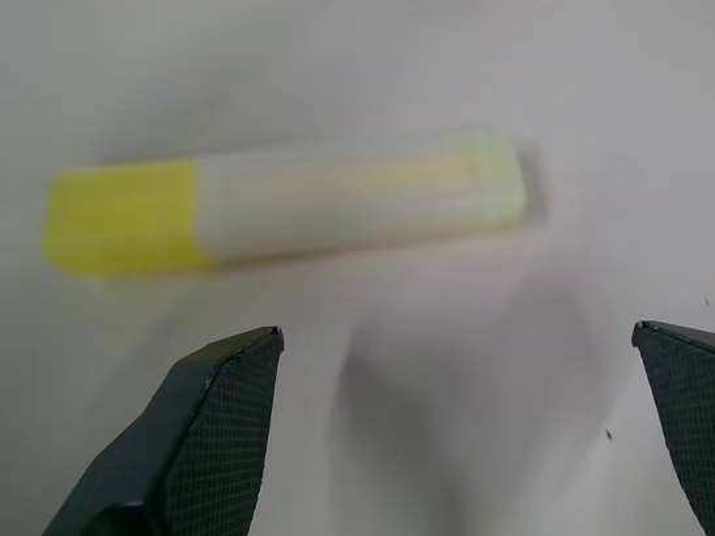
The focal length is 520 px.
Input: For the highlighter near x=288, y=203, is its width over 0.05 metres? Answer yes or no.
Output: no
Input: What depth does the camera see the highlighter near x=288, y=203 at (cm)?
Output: 12.0
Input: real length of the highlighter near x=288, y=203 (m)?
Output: 0.117
